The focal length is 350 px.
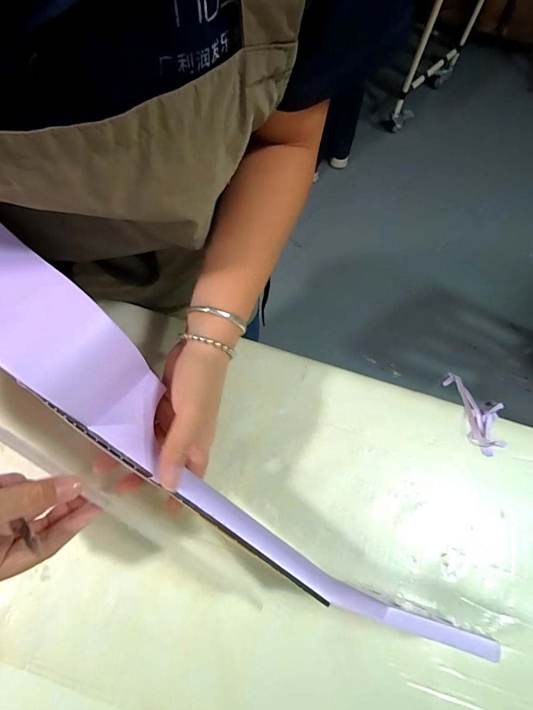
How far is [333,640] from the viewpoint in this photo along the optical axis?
285 mm

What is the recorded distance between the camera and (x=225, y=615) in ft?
0.944

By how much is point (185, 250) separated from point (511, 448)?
0.402m

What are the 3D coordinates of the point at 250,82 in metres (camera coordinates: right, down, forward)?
(-0.008, -0.142, 0.181)

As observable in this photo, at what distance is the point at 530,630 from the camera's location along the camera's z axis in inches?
11.60

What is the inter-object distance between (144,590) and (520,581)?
32.9cm

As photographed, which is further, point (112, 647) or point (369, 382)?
point (369, 382)

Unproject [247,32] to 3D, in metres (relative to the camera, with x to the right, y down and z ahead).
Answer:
(-0.009, -0.152, 0.164)

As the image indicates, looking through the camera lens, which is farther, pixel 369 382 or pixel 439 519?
pixel 369 382

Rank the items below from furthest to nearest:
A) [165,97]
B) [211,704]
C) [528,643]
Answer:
[528,643] → [211,704] → [165,97]

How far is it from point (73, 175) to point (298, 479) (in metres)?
0.297

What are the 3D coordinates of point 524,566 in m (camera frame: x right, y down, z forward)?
(0.232, 0.191, 0.313)

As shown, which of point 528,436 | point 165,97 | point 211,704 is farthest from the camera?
point 528,436

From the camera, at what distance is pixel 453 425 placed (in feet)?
1.209

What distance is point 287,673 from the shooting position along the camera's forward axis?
0.909 feet

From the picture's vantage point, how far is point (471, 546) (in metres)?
0.320

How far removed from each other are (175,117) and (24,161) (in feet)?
0.248

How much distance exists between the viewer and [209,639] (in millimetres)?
281

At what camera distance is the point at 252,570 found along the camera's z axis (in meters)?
0.302

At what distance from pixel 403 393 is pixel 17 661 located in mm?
413

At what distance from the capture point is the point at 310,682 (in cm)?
27.7

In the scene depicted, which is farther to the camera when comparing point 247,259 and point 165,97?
point 247,259

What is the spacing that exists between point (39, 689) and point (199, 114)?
41.2 cm
